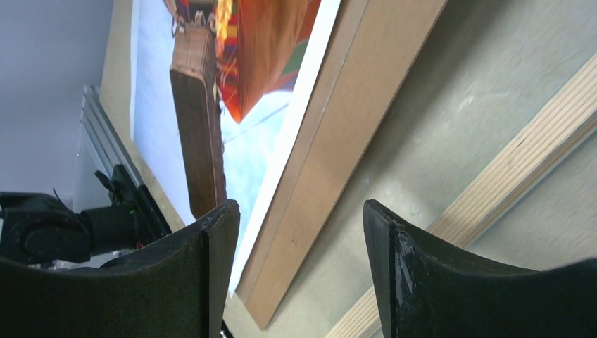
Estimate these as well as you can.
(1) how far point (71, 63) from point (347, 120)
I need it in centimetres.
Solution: 55.8 cm.
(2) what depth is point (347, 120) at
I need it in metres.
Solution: 0.174 m.
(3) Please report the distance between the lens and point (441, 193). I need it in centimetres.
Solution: 16.7 cm.
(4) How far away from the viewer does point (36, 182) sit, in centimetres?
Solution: 60.5 cm.
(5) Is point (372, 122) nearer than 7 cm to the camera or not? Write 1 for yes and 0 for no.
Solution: 0
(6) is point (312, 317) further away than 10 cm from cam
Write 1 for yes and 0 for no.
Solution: 1
